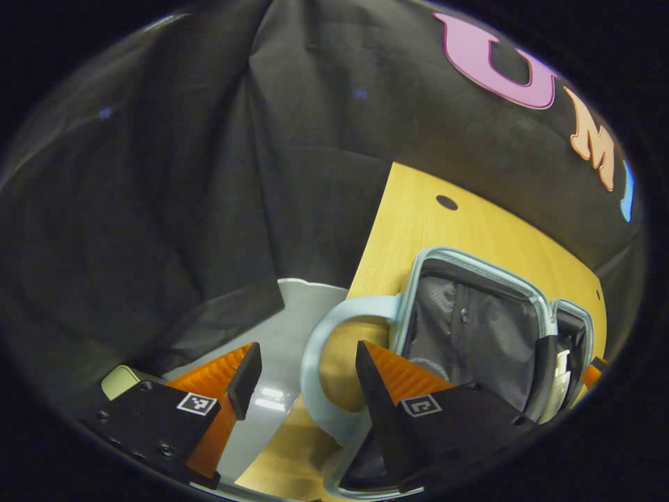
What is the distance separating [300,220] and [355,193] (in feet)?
0.746

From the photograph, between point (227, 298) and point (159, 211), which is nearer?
point (159, 211)

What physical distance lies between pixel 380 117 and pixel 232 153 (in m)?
0.362

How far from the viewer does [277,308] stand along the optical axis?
91.2 centimetres

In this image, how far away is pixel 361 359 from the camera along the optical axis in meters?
0.126

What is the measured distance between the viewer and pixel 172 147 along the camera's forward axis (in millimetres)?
308

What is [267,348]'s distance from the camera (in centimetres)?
81.7

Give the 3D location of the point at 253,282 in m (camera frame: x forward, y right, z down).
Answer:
(0.794, -0.305, 0.133)

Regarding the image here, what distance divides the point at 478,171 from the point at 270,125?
1.783 ft

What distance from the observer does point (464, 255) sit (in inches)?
9.13

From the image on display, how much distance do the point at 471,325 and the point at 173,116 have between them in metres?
0.594

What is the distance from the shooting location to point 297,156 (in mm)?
555

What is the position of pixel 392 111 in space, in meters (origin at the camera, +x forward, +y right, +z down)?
(0.404, 0.142, -0.357)

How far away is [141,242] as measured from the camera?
34.9 cm

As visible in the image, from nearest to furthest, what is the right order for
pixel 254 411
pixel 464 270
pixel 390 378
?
1. pixel 390 378
2. pixel 464 270
3. pixel 254 411

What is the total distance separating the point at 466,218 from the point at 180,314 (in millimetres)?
843

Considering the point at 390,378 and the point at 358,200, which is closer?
the point at 390,378

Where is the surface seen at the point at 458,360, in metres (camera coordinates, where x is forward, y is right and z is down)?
(0.173, 0.127, 0.121)

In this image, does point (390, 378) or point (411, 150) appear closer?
point (390, 378)

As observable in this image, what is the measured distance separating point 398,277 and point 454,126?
1.389 feet

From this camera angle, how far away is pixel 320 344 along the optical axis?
151 millimetres

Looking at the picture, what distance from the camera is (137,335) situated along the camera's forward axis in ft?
1.278

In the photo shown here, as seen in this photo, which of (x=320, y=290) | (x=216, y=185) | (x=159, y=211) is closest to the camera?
(x=159, y=211)
